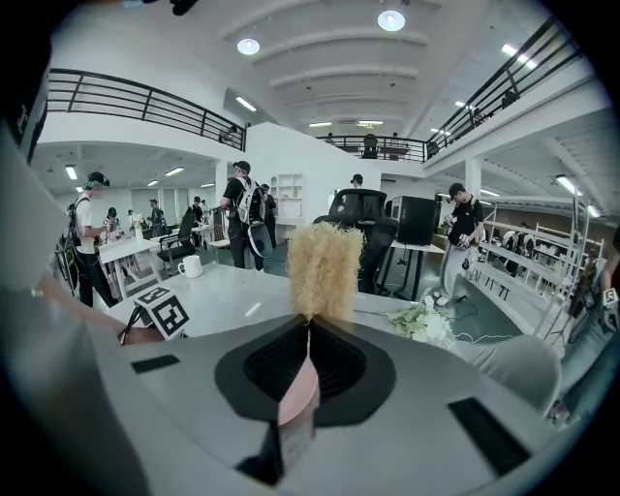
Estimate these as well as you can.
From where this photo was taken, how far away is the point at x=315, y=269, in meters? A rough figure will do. 0.11 meters
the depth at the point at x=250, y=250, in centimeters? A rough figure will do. 188 centimeters
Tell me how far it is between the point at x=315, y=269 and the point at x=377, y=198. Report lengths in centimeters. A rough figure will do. 72 centimeters
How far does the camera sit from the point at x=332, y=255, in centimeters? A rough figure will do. 11 centimeters
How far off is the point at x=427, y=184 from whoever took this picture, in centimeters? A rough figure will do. 394 centimeters
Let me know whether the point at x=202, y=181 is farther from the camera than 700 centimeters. nope
